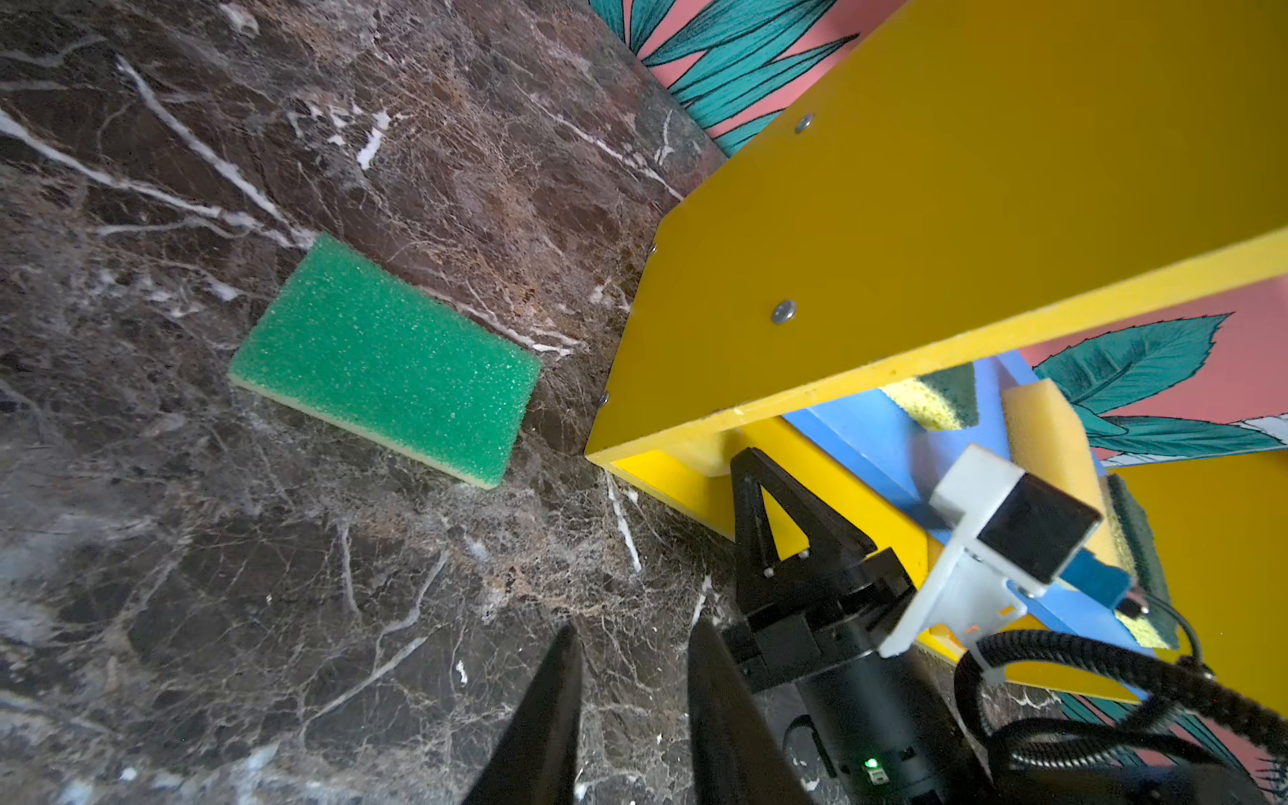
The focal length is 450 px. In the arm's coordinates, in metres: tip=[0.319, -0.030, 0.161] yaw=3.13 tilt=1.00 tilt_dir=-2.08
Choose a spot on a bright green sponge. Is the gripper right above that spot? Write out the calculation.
Bright green sponge: pixel (386, 359)
Where the gripper would land: (427, 612)
Gap right in the image ≈ -0.037 m
Gap up in the image ≈ 0.099 m
Image right, in the arm's axes = (cos(yaw), sin(yaw)) = (cos(3.13), sin(3.13)) = (-1.000, 0.012)
Image up, in the arm's axes = (-sin(yaw), cos(yaw)) = (-0.012, -1.000)
Move = gap right × image right + gap up × image up = -0.037 × (-1.000, 0.012) + 0.099 × (-0.012, -1.000) = (0.036, -0.099) m
New position = tip + move = (0.319, -0.030) + (0.036, -0.099) = (0.355, -0.129) m
Distance to move = √(0.036² + (-0.099)²) = 0.105 m
Lined up (within 0.02 m)? 0.105 ≥ 0.02, so no
